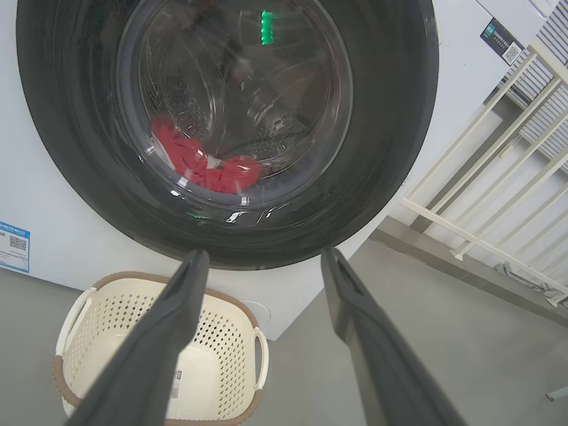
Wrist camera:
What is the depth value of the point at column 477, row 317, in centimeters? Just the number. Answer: 142.5
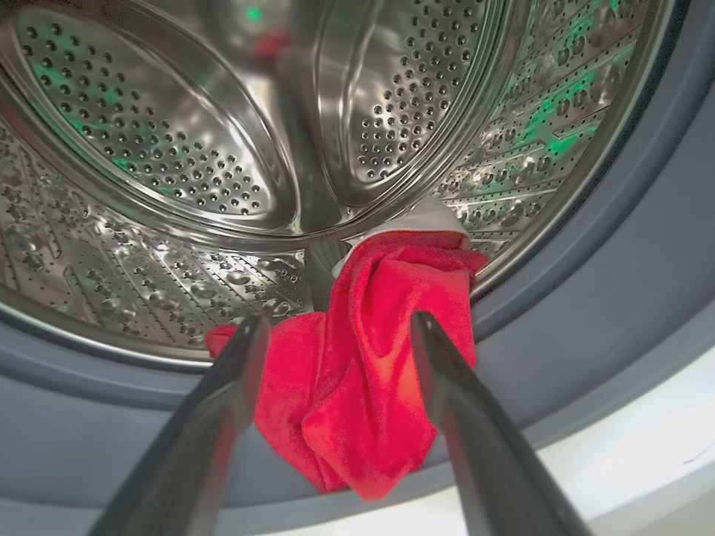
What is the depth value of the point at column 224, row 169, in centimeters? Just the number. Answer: 40.7
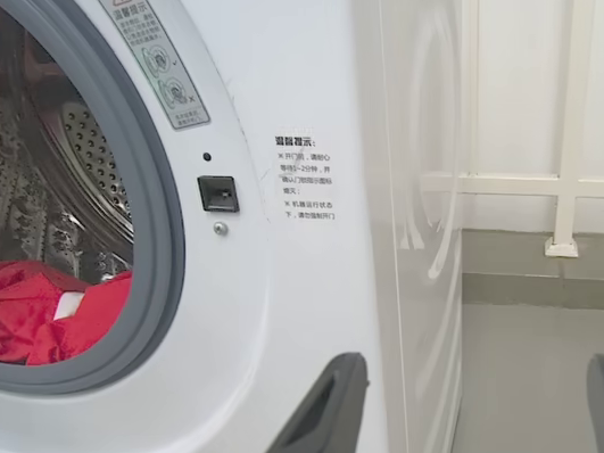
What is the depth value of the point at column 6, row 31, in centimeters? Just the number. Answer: 78.8
